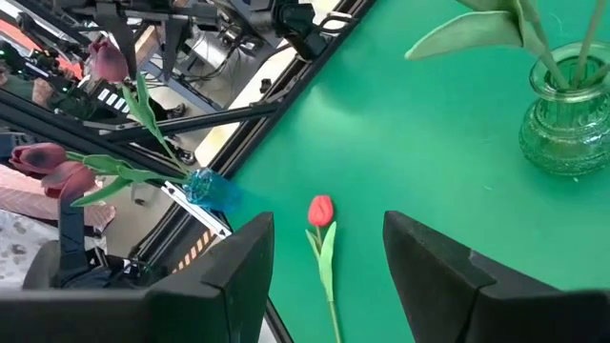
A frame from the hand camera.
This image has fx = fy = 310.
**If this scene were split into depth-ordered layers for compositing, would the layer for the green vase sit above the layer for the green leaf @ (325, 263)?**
yes

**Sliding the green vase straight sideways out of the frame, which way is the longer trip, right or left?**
left

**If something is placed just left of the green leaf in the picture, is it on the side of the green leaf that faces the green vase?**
no

